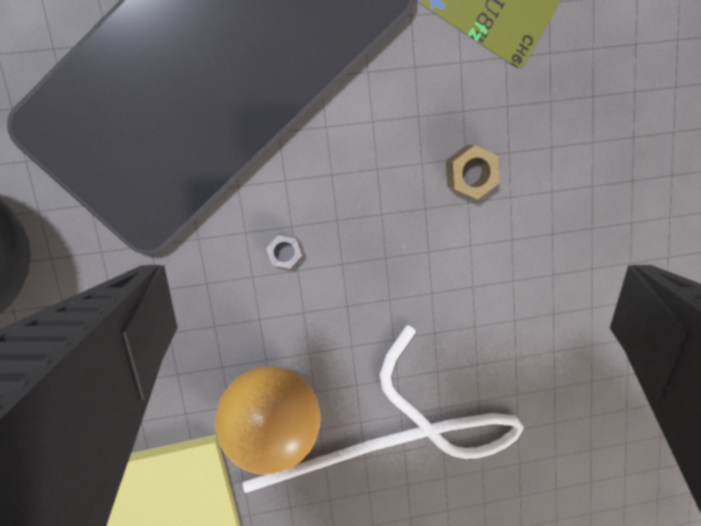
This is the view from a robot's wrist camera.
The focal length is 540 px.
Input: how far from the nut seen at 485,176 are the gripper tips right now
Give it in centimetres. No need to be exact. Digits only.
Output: 13
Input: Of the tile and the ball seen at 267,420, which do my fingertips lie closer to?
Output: ball
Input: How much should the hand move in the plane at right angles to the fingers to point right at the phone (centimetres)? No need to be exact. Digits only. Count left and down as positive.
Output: (7, -1)
